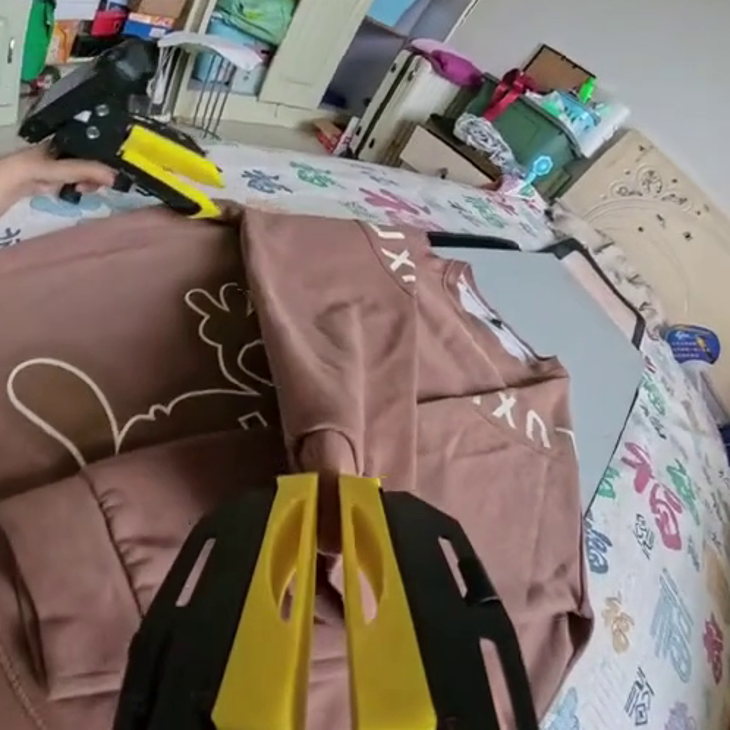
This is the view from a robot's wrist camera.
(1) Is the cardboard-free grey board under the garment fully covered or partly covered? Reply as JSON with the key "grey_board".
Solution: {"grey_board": "partly covered"}
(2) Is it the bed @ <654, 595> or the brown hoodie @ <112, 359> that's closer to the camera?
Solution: The brown hoodie
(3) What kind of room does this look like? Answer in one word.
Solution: Bedroom
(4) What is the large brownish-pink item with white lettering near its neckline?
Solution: It is a long-sleeved sweatshirt.
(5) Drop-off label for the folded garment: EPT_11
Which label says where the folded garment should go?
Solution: The folded garment should go to EPT_11.
